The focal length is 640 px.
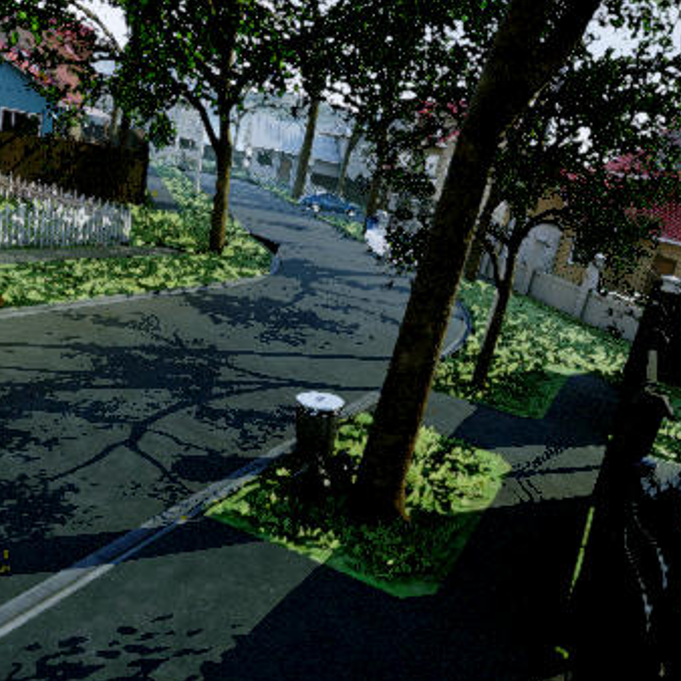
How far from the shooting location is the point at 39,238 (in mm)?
18103

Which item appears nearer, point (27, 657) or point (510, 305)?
point (27, 657)

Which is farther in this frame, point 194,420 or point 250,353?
point 250,353

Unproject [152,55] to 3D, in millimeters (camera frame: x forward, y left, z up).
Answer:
(11150, 3196, 4828)

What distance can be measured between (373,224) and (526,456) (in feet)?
87.0

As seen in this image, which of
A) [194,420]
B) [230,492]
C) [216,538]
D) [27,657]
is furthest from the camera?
[194,420]

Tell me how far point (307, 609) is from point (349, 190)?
195 feet

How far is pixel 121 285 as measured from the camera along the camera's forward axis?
16254 millimetres

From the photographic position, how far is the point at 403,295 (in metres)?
23.0

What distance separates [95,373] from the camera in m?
10.7

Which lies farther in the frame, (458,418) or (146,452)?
(458,418)

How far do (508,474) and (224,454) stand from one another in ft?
14.1

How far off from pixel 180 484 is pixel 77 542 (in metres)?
1.61

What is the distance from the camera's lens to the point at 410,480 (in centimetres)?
900

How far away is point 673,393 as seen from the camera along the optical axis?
1653cm

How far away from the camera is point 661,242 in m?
32.0

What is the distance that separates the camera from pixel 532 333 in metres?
20.8

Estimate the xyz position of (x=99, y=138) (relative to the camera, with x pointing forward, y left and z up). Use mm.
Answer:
(59196, 21739, 18200)

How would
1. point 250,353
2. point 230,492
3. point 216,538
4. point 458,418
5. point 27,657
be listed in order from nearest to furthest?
point 27,657 < point 216,538 < point 230,492 < point 458,418 < point 250,353

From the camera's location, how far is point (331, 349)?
1473cm

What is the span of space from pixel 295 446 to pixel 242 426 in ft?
3.12

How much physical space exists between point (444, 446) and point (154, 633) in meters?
5.90

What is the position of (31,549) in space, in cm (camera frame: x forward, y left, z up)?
(626, 300, -204)
